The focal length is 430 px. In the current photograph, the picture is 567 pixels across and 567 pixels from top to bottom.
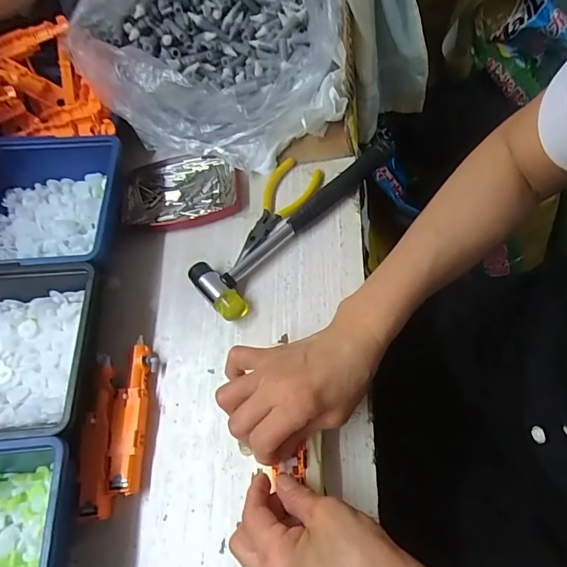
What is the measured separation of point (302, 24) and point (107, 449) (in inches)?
17.93

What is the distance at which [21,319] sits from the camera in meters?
0.41

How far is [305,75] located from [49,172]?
283mm

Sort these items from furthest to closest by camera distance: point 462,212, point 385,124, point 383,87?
point 385,124 → point 383,87 → point 462,212

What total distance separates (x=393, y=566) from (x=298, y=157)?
1.236 feet

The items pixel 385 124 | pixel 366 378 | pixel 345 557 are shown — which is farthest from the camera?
pixel 385 124

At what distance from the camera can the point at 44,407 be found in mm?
373

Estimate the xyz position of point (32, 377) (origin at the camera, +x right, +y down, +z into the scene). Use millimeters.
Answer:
(-212, 83, 394)

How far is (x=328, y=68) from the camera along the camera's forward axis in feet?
1.47

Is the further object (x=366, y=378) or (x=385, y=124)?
(x=385, y=124)

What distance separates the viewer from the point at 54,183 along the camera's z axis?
49.6 cm

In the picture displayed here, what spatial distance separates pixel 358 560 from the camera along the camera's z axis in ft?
0.72

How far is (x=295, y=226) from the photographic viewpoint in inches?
16.38

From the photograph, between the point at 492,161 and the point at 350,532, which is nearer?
the point at 350,532

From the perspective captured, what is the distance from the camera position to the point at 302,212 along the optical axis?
41.5 centimetres

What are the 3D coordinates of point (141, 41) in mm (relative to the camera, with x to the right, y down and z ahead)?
(-151, -262, 516)

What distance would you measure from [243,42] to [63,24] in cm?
18.3

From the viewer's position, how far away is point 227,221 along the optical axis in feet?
1.48

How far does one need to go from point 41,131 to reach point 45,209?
0.255 ft

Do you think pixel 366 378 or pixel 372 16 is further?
pixel 372 16

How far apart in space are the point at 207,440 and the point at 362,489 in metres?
0.13

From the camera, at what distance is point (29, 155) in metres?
0.48

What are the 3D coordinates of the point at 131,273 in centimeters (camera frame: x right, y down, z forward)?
(-14.7, -0.8, 44.9)
